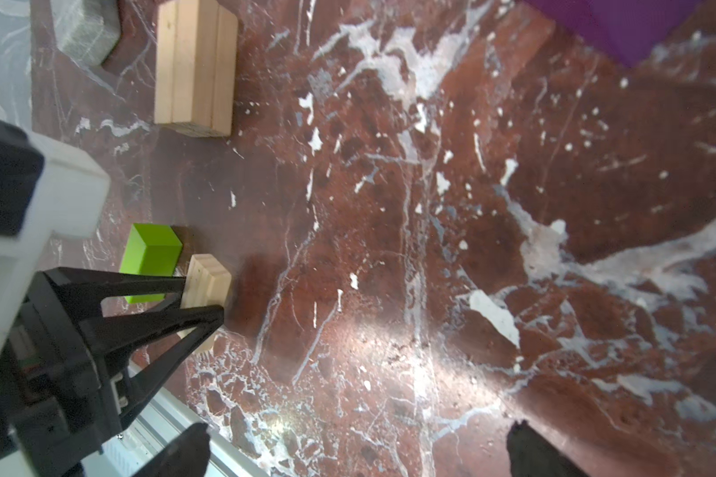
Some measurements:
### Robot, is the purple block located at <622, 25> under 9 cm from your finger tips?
No

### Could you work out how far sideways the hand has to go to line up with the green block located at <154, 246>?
16.0 cm to the left

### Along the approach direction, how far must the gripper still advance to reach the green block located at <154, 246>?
Around 16.6 cm

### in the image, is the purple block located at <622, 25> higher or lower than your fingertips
Higher

